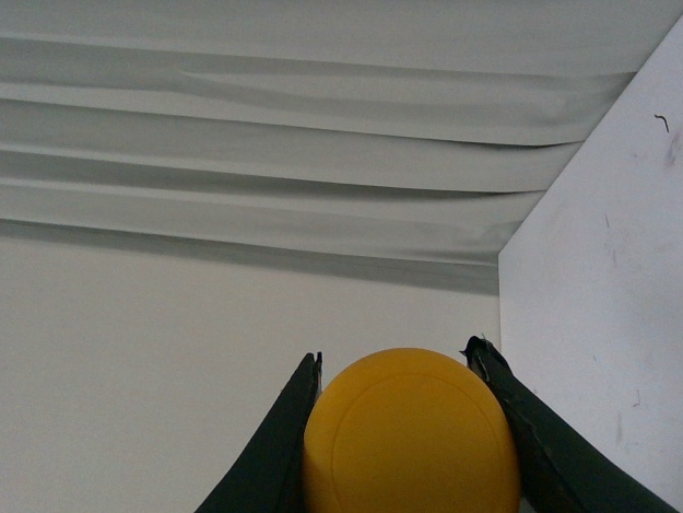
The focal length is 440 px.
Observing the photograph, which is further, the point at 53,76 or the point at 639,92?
the point at 53,76

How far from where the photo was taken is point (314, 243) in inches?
34.67

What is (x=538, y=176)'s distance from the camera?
0.649 metres

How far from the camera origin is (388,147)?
585mm

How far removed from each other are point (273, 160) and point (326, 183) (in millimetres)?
98

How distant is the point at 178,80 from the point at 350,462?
52.2 cm

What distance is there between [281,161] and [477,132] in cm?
26.8

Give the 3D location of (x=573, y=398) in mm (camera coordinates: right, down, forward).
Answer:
(301, 184, 557)

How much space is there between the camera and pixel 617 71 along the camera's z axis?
471 millimetres

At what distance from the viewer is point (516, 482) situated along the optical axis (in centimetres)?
7.0

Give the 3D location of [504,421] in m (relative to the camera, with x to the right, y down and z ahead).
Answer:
(0.028, 0.029, 0.074)

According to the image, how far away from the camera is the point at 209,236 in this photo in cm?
89.1

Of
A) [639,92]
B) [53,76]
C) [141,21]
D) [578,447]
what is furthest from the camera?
[53,76]

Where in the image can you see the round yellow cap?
[409, 438]

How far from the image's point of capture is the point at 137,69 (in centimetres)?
48.6

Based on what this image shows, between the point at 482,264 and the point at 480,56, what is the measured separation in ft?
1.787

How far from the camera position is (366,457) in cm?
6.8

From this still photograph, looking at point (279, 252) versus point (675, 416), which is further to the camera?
point (279, 252)
